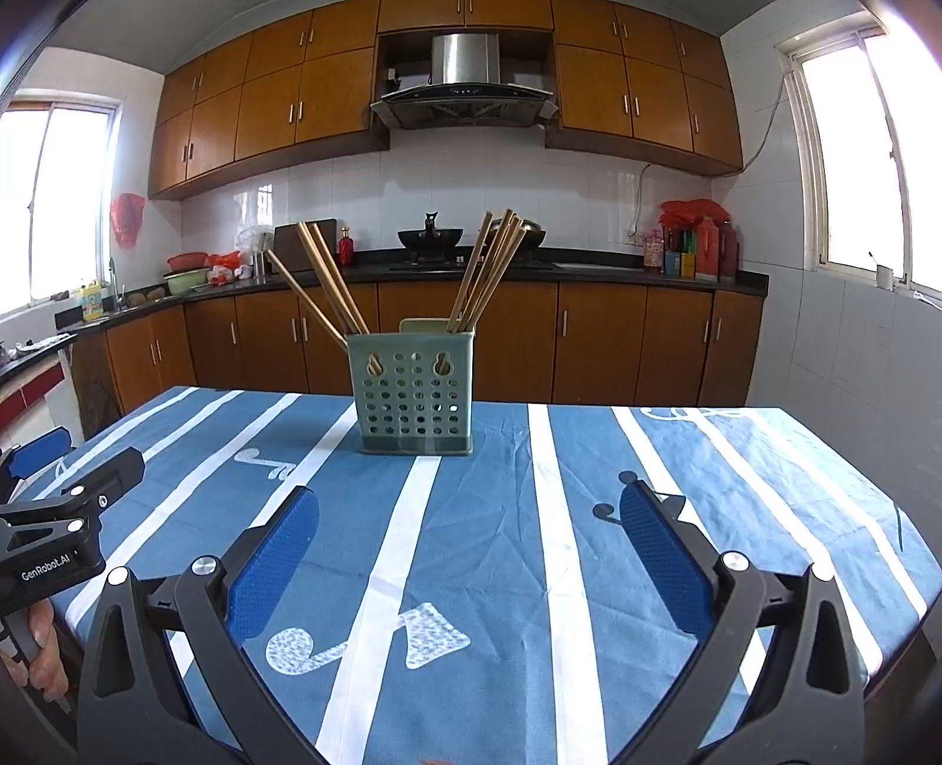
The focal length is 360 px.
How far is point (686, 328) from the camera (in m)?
1.438
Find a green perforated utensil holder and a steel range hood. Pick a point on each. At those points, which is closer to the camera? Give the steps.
Green perforated utensil holder: pixel (413, 394), depth ≈ 37.0 cm
Steel range hood: pixel (465, 91), depth ≈ 121.6 cm
Depths: 37.0 < 121.6
Closer to the camera: green perforated utensil holder
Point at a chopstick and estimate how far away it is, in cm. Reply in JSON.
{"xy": [459, 303], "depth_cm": 32.6}
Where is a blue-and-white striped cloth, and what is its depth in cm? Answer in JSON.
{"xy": [459, 614], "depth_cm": 20.5}
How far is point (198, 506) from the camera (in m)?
0.275
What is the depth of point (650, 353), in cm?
148.9
